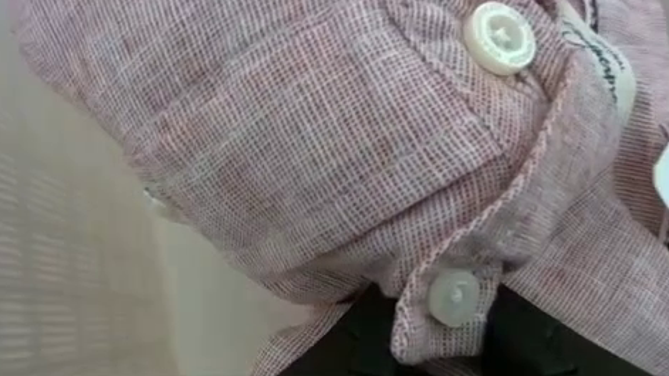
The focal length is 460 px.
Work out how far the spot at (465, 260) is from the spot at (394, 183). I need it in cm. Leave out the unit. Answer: 1.8
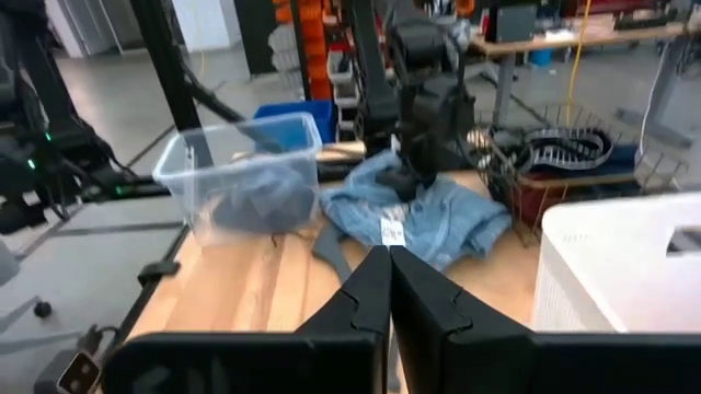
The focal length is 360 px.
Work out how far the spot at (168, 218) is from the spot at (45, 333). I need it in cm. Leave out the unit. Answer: 88.1
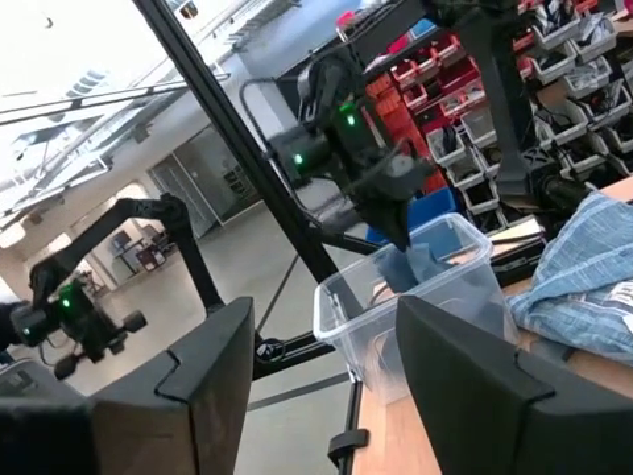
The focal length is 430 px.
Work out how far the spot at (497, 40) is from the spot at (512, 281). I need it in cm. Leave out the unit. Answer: 36.0
